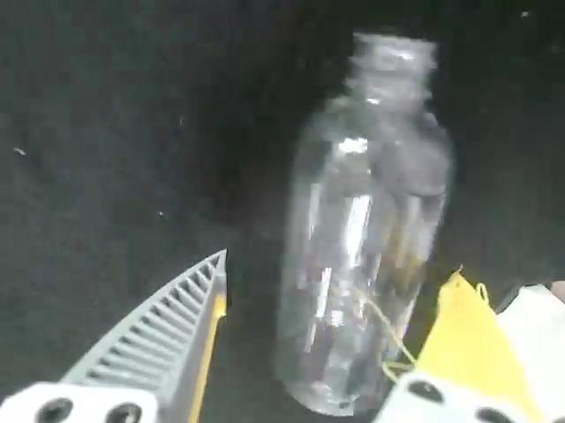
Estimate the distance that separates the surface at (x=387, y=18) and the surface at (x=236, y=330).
about 12.3 cm

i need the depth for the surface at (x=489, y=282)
about 16.5 cm

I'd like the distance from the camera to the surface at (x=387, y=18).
about 11.5 cm

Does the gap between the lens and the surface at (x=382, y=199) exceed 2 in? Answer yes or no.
yes

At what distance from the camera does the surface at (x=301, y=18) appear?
about 11.2 cm

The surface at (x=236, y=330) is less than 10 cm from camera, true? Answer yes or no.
no

